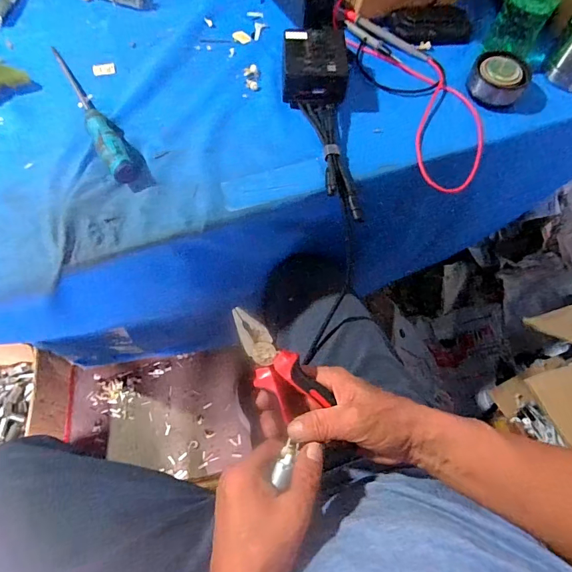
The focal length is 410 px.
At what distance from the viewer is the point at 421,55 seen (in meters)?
0.540

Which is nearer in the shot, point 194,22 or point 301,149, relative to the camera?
point 301,149

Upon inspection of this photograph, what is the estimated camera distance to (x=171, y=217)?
427mm

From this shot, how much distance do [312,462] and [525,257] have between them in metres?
0.781

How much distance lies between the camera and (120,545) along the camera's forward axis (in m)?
0.389

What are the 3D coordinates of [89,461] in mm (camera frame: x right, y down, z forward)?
(-220, 196, 456)

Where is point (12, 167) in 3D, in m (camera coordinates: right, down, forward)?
(-0.303, -0.131, 0.451)

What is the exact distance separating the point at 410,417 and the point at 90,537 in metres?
0.329

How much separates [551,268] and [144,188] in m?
0.847

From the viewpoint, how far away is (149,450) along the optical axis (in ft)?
3.028

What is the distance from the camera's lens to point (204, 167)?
45.4 cm

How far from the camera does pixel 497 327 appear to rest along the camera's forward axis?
3.102 feet

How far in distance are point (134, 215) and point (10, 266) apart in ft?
0.414

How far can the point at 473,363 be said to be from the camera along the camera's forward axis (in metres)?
0.976

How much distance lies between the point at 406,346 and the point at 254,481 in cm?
69.1

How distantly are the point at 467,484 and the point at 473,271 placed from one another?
0.702 m

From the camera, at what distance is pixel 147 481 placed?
1.513 ft

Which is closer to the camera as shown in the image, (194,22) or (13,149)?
(13,149)

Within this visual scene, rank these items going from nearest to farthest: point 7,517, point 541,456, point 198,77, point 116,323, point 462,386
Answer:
point 541,456
point 7,517
point 198,77
point 116,323
point 462,386

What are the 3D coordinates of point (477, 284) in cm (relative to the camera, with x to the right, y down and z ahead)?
(44.9, -0.4, 95.4)

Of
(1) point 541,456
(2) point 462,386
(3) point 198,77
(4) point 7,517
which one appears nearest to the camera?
(1) point 541,456

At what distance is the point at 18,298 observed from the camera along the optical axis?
401mm

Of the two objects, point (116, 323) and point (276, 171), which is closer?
point (276, 171)
